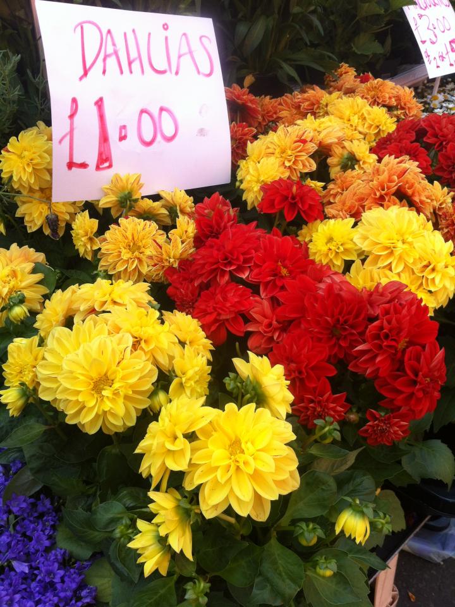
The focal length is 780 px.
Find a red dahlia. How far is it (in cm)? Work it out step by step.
Location: (393, 337)
Opposite edges: (356, 372), (426, 306)
Size in pixels = sqrt((426 - 356)^2 + (372 - 306)^2) = 96 px
Physical size: about 9.5 cm
Distance from the camera = focal length * physical size / size in pixels = 780 * 9.5 / 96 = 77.2 cm
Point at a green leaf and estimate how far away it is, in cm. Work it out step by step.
Location: (311, 496)
Opposite edges: (283, 524), (331, 477)
Size in pixels = sqrt((331 - 283)^2 + (524 - 477)^2) = 67 px
Physical size: about 6.4 cm
Distance from the camera = focal length * physical size / size in pixels = 780 * 6.4 / 67 = 74.5 cm
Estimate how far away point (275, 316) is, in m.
0.837
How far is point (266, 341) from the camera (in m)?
0.835
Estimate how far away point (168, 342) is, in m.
0.762
